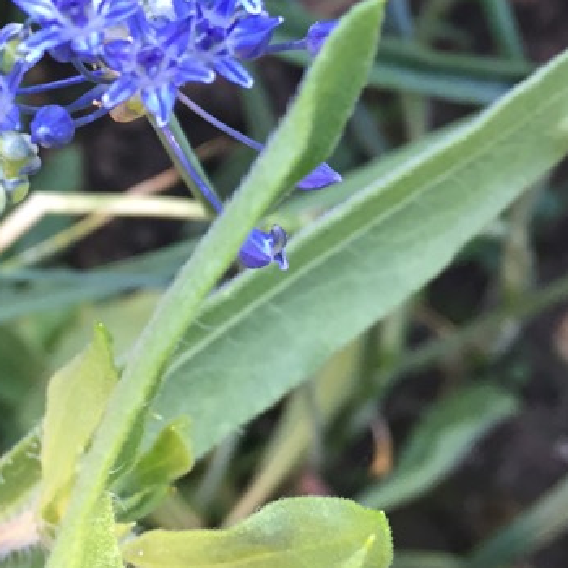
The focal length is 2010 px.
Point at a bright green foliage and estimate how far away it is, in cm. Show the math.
Location: (265, 549)
Opposite edges: (132, 565), (388, 536)
Apparent size = √((388 - 132)² + (565 - 536)²) = 258 px
True size ≈ 2.2 cm
Distance from the camera = focal length · true size / apparent size = 2010 · 2.2 / 258 = 17.1 cm
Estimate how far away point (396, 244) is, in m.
0.193
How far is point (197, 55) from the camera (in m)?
0.157
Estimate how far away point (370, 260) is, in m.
0.194
